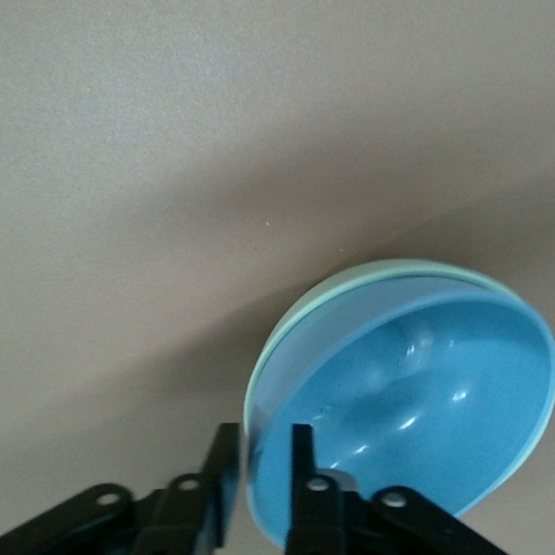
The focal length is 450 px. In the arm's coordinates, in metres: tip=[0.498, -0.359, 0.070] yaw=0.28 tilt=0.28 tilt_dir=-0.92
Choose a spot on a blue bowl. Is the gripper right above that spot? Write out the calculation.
Blue bowl: pixel (429, 400)
Going straight down, the gripper lands at: (264, 451)
Gap right in the image ≈ 0.083 m
Gap up in the image ≈ -0.018 m (as if seen from straight overhead; perspective puts the point's pixel above the landing spot)
Image right, in the arm's axes = (cos(yaw), sin(yaw)) = (cos(0.28), sin(0.28)) = (0.961, 0.276)
Image up, in the arm's axes = (-sin(yaw), cos(yaw)) = (-0.276, 0.961)
Move = gap right · image right + gap up · image up = 0.083 · (0.961, 0.276) + (-0.018) · (-0.276, 0.961) = (0.085, 0.006) m
Goal = tip + move = (0.498, -0.359) + (0.085, 0.006) = (0.583, -0.353) m
Distance to move = √(0.085² + 0.006²) = 0.085 m
Lined up (within 0.02 m)? 0.085 ≥ 0.02, so no
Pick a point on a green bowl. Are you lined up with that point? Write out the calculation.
Green bowl: pixel (300, 317)
Going straight down, the gripper lands at: (264, 451)
Gap right in the image ≈ 0.018 m
Gap up in the image ≈ 0.036 m
Image right, in the arm's axes = (cos(yaw), sin(yaw)) = (cos(0.28), sin(0.28)) = (0.961, 0.276)
Image up, in the arm's axes = (-sin(yaw), cos(yaw)) = (-0.276, 0.961)
Move = gap right · image right + gap up · image up = 0.018 · (0.961, 0.276) + 0.036 · (-0.276, 0.961) = (0.007, 0.040) m
Goal = tip + move = (0.498, -0.359) + (0.007, 0.040) = (0.505, -0.319) m
Distance to move = √(0.007² + 0.040²) = 0.041 m
Lined up (within 0.02 m)? 0.041 ≥ 0.02, so no
